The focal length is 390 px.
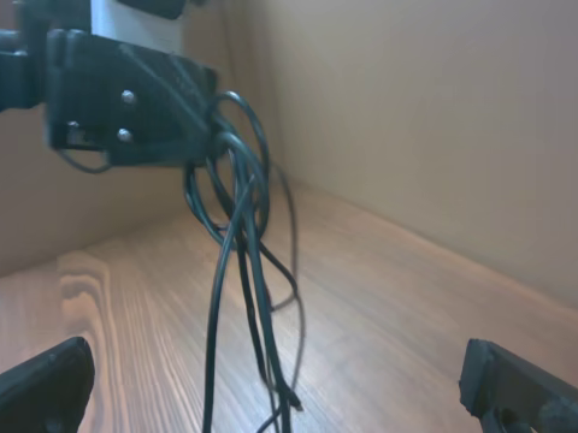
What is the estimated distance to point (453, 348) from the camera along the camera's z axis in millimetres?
534

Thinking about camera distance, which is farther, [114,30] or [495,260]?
[495,260]

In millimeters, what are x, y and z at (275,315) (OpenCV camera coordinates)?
(-22, 162, 638)

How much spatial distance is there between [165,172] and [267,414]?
2.254ft

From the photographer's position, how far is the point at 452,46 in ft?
1.954

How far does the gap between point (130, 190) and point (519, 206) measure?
830 mm

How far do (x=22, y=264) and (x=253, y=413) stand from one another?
71.1 cm

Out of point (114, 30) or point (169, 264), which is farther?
point (169, 264)

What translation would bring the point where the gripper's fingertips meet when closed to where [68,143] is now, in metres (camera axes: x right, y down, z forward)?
(-0.125, -0.076, 0.126)

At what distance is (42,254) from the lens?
900mm

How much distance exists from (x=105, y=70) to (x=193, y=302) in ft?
1.791

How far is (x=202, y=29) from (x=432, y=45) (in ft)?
1.871

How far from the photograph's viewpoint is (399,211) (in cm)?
82.3

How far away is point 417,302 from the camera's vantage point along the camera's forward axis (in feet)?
2.043

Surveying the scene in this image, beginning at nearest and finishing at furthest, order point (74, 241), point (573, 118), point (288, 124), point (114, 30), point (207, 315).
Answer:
point (114, 30) → point (573, 118) → point (207, 315) → point (74, 241) → point (288, 124)

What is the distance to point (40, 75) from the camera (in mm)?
264

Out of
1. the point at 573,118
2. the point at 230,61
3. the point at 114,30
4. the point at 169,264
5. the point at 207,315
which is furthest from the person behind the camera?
the point at 230,61

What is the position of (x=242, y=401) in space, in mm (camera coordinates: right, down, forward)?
(-60, 239, 502)

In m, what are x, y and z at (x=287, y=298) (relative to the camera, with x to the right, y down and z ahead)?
(-0.003, 0.142, 0.672)

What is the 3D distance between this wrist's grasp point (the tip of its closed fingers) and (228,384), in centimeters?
48.1

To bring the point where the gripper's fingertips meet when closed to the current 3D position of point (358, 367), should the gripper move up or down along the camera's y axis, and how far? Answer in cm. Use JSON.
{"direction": "down", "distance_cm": 16.9}

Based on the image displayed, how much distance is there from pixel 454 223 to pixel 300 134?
482mm

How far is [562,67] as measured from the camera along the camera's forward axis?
485 millimetres

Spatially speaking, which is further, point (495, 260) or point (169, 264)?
point (169, 264)

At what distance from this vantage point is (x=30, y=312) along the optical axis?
28.94 inches

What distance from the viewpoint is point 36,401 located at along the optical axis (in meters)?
0.072

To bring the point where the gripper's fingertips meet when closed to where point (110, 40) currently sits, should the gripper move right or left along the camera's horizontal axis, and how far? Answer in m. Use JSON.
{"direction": "left", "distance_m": 0.092}
